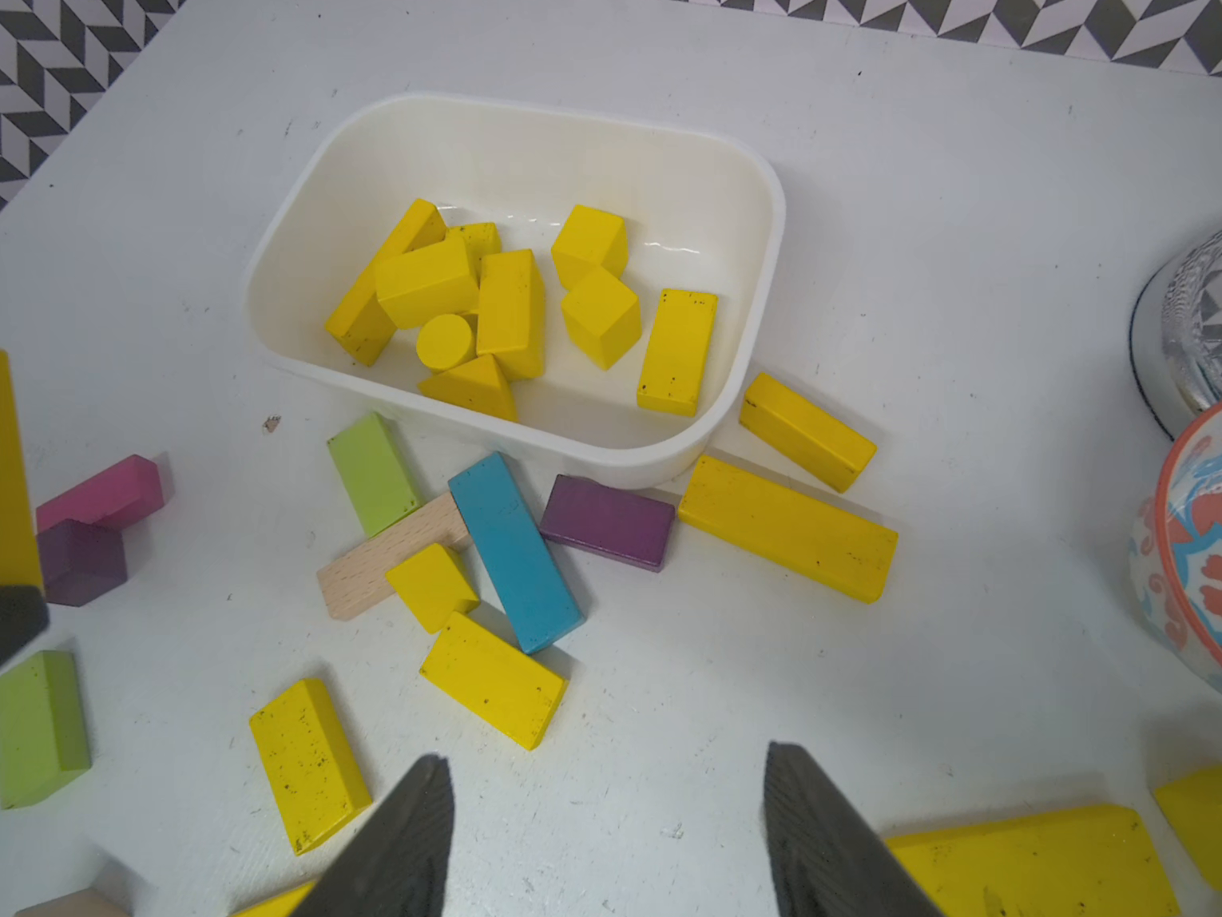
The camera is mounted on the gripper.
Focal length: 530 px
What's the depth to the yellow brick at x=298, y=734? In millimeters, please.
approx. 242 mm
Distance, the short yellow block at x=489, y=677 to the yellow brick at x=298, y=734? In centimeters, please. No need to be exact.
approx. 9 cm
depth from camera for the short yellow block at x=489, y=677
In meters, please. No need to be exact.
approx. 0.24 m
